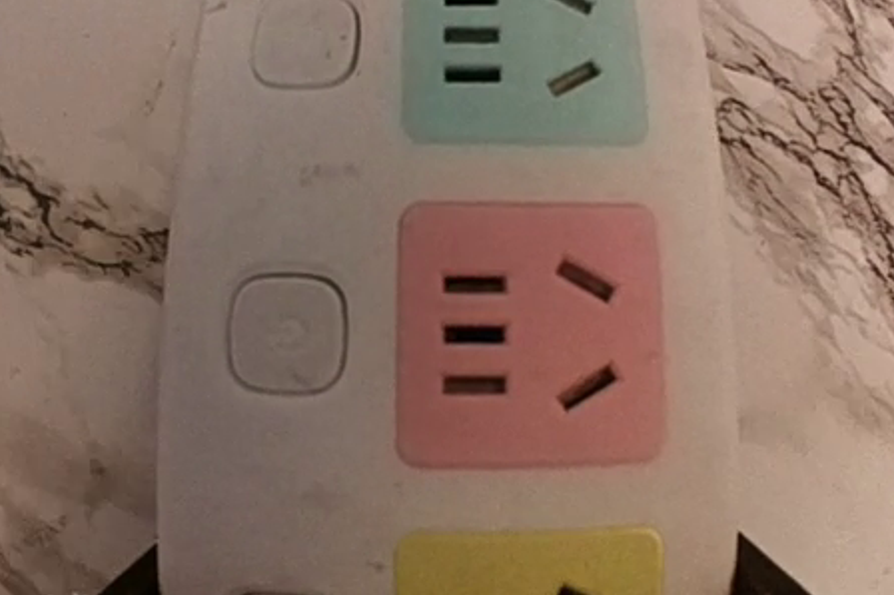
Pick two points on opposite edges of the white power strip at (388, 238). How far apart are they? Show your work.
Physical size ≈ 7.0 cm
Edge pixels: (172, 238), (723, 238)
Size in pixels = 723 - 172 = 551 px
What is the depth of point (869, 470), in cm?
12.1
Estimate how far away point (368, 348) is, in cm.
7.8
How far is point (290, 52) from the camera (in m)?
0.087
